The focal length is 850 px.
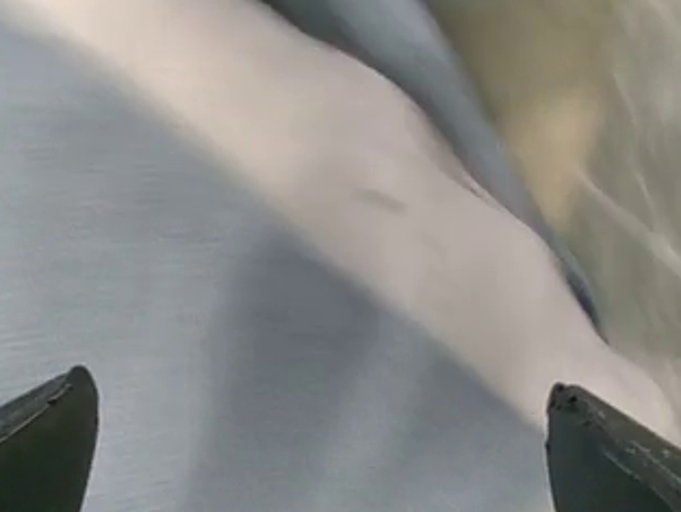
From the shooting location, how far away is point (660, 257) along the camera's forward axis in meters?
0.336

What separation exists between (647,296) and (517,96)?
95 mm

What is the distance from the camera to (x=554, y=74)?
343 millimetres

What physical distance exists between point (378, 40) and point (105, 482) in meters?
0.187

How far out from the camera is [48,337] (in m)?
0.297

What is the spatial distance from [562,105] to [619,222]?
0.171 feet

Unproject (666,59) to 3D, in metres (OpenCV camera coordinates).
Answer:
(0.130, -0.078, 0.338)

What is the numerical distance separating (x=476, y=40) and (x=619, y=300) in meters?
0.120

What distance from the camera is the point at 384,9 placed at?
31.3 cm

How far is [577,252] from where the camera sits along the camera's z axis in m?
0.340

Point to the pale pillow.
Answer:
[315, 142]

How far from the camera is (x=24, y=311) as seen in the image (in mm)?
296

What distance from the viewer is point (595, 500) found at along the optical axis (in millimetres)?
122

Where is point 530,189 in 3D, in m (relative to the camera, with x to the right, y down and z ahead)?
(0.077, -0.026, 0.342)

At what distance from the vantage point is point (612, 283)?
338 mm
